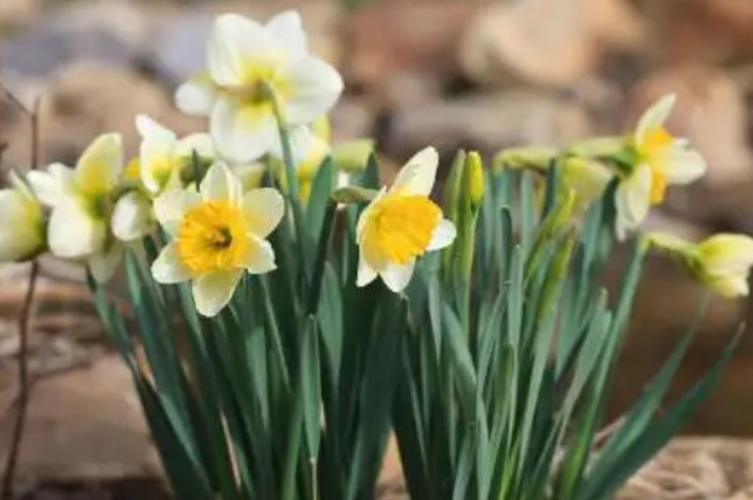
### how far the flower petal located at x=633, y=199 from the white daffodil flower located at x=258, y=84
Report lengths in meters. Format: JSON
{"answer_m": 0.25}

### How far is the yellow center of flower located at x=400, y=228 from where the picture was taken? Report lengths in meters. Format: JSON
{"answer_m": 1.50}

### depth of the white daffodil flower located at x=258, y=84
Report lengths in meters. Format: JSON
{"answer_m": 1.63}

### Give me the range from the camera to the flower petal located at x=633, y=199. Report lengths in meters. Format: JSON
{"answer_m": 1.70}

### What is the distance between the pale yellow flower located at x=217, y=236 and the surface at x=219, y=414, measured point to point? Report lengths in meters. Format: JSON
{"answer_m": 0.16}

